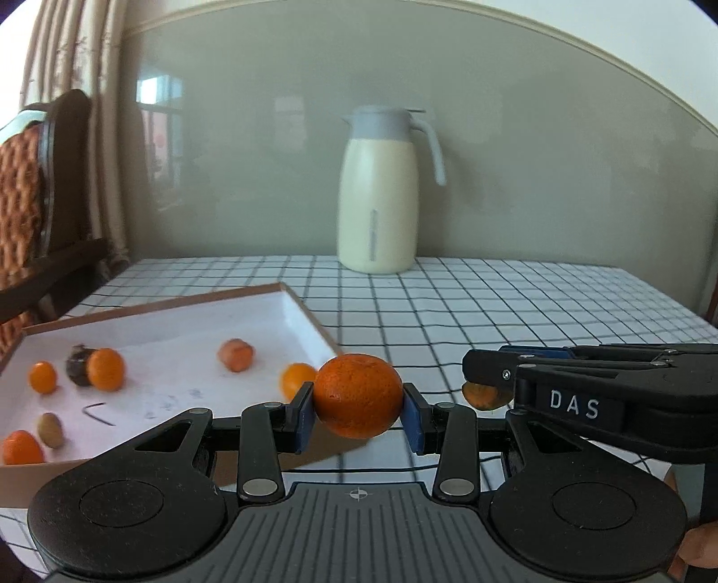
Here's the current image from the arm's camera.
<question>Depth of point (293,467) from the viewer? Give it in meters.</question>
<answer>0.198</answer>
<question>Order point (273,364) and point (211,450) by distance to the camera: which is closest?</question>
<answer>point (211,450)</answer>
<question>Is point (259,183) nearer to the camera than point (116,415), or the other way round?</question>
<answer>point (116,415)</answer>
<question>Estimate how far from the lens point (353,316) is. Give it in meters.</question>
<answer>0.406</answer>
<question>Depth estimate for point (489,383), please. Give it in meters.</question>
<answer>0.164</answer>
<question>how far apart point (273,364) and point (211,450)
Give it in meters.</question>
<answer>0.223</answer>
